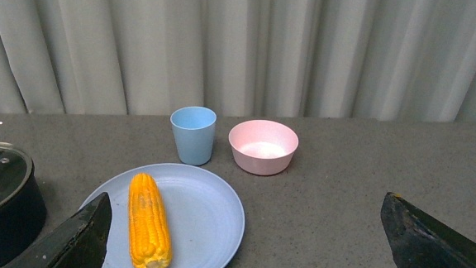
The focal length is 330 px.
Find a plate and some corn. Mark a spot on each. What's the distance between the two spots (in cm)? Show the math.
Plate: pixel (205, 212), depth: about 47.3 cm
Corn: pixel (149, 242), depth: about 37.1 cm
Offset across the image: about 6.1 cm
Depth offset = 47.3 - 37.1 = 10.2 cm
Distance = sqrt(offset across the image^2 + depth offset^2) = sqrt(6.1^2 + 10.2^2) = 11.9 cm
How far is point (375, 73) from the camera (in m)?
0.704
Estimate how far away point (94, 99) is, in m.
0.721
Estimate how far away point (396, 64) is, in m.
0.658
